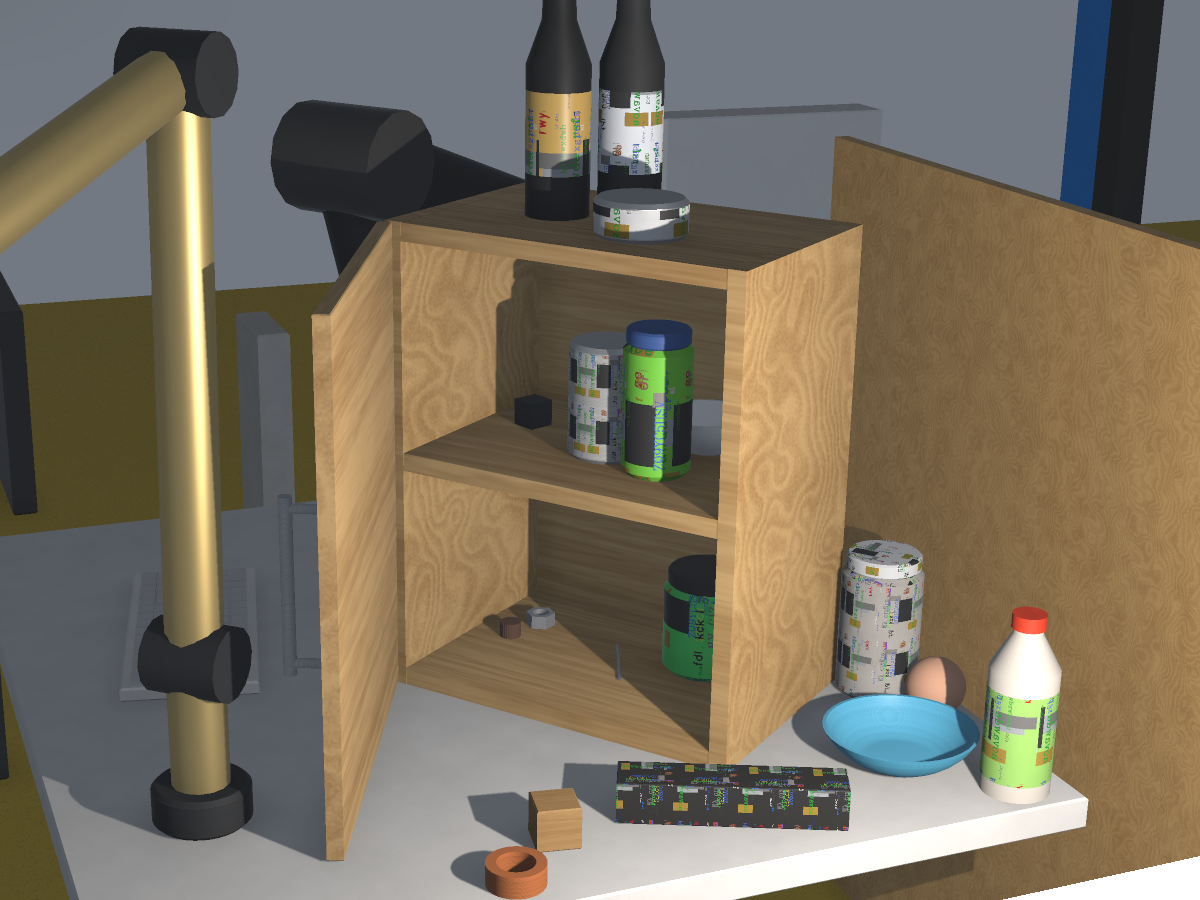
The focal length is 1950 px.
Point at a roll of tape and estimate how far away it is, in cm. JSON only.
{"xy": [516, 872], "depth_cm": 152.5}
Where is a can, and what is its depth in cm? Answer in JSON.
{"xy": [641, 216], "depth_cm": 167.3}
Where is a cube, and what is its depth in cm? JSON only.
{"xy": [533, 411], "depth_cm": 189.6}
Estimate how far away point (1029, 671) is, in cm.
165.4
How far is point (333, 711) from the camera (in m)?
1.528
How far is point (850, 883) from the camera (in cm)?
271.2
